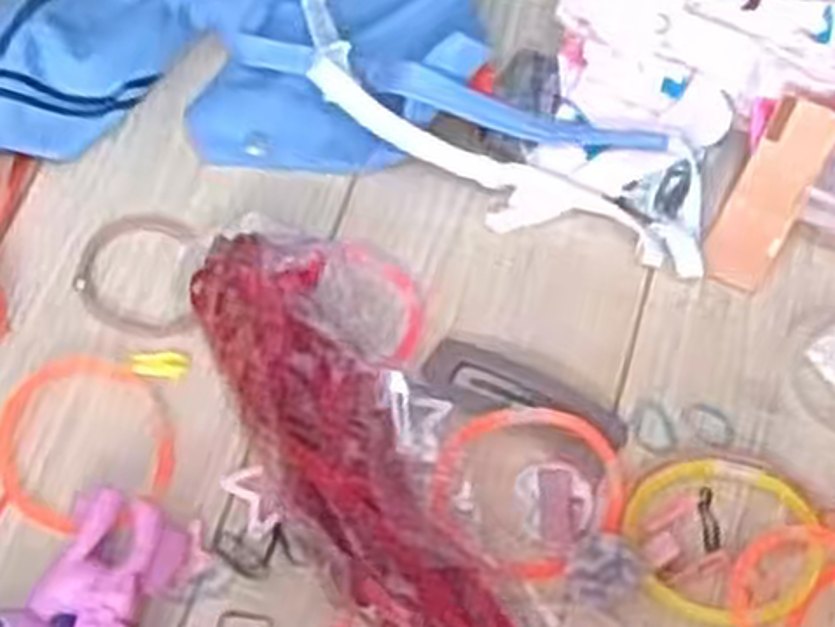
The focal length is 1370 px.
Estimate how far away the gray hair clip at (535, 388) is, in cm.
53.0
